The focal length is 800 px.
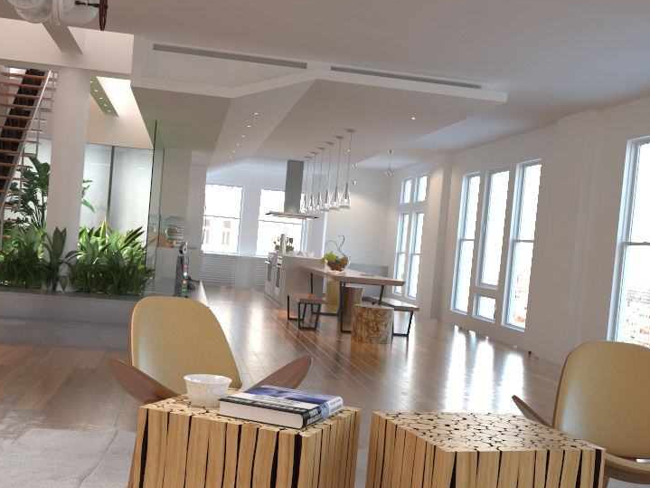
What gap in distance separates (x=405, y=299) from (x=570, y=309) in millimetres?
6733

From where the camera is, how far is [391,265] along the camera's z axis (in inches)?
643

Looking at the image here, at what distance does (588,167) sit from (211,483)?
23.3ft

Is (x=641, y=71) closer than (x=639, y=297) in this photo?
Yes

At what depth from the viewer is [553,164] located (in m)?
9.18

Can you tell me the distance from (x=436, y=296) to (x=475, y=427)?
10.7 m

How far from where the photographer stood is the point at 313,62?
737 cm

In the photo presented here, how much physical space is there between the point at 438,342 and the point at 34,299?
4.71 m

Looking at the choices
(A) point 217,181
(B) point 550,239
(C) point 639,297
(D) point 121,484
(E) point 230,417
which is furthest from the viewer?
(A) point 217,181

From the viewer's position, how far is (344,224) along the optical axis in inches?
665

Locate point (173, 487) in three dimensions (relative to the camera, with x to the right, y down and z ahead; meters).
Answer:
(-0.45, 0.72, 2.34)

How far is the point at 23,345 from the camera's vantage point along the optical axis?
6651 millimetres

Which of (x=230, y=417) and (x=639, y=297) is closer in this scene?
(x=230, y=417)

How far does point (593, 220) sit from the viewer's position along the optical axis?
27.6 ft

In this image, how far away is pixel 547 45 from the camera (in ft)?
20.3

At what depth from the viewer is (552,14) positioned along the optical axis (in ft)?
17.7

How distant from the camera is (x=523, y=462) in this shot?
2.27 metres

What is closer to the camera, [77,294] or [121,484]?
[121,484]

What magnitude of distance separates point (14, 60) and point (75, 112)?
29.3 inches

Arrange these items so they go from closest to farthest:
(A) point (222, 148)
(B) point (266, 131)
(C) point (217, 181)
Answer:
(B) point (266, 131), (A) point (222, 148), (C) point (217, 181)

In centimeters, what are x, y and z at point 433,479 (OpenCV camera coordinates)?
(30, 66, 222)

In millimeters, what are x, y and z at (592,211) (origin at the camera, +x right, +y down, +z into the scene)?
(2808, -339, 8445)

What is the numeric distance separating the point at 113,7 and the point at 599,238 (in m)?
5.19
